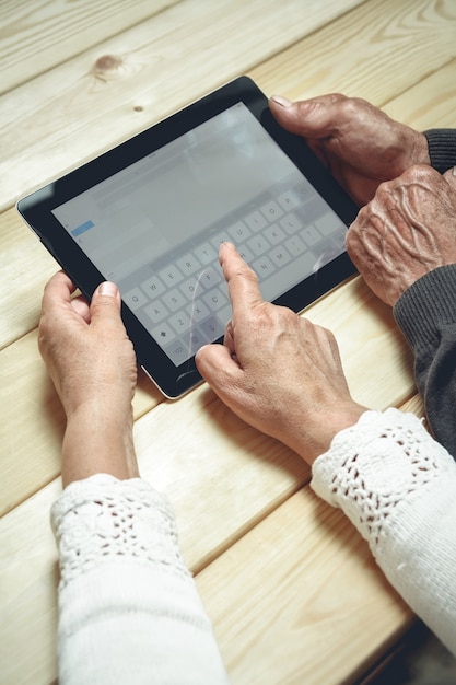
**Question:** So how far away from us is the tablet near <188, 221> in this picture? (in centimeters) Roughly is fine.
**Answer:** 86

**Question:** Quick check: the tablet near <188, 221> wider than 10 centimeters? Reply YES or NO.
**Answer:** YES

